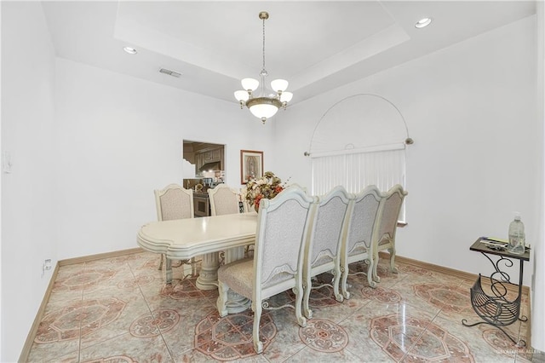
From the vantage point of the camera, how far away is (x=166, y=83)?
3.93 metres

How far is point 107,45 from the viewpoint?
283cm

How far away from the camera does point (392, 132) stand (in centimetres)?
346

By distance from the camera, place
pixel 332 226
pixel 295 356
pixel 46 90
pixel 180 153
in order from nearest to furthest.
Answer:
1. pixel 295 356
2. pixel 332 226
3. pixel 46 90
4. pixel 180 153

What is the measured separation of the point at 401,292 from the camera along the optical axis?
2.42 m

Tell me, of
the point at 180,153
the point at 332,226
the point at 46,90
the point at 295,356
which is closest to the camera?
the point at 295,356

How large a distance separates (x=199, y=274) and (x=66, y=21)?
3.01 meters

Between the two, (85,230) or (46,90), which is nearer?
(46,90)

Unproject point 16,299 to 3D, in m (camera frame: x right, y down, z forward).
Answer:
(-1.58, 0.73, 1.45)

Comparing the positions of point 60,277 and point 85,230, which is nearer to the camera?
point 60,277

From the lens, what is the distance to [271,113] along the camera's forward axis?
281cm

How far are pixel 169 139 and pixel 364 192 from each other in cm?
332

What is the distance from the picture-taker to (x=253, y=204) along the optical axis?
2.67 metres

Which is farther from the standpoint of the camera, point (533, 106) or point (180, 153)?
point (180, 153)

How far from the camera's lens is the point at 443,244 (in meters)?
2.97

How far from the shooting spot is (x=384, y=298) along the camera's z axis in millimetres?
2295

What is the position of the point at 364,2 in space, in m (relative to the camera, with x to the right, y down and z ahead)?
(0.97, -1.88, 2.48)

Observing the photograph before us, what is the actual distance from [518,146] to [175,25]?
13.3ft

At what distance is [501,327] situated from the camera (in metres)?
1.83

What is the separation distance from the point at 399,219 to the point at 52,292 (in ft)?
14.0

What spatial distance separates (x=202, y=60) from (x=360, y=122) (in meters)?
2.61

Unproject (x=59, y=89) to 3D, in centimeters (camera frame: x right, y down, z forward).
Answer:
(-283, -122, 312)

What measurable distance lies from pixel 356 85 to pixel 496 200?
8.09 feet
